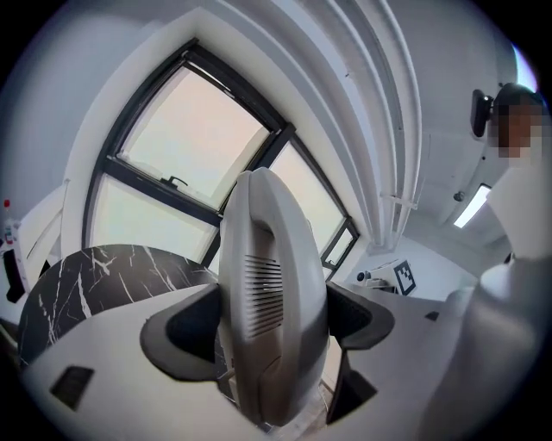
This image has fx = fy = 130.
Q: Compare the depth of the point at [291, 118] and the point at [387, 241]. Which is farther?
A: the point at [387, 241]
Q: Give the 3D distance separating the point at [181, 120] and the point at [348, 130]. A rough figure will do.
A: 1197 mm
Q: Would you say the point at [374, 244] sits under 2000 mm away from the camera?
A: no
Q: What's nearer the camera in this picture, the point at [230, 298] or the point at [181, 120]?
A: the point at [230, 298]
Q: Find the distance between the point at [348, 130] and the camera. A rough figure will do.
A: 843 mm
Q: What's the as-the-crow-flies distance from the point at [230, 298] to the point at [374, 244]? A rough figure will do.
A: 3934 mm
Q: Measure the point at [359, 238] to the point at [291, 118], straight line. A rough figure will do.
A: 2607 mm
